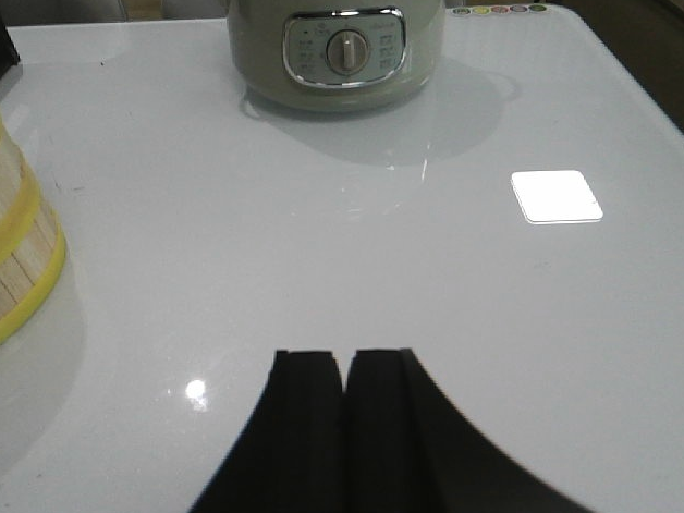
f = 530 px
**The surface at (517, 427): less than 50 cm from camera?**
Yes.

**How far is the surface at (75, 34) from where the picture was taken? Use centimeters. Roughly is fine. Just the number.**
76

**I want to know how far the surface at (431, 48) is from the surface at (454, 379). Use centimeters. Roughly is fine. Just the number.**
38

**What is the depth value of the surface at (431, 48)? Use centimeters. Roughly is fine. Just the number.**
58

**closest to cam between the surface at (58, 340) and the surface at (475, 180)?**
surface at (58, 340)

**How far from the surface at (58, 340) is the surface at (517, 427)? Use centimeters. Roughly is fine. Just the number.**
32

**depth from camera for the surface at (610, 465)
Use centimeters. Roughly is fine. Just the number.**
32

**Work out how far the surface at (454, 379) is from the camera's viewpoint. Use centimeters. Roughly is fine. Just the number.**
36

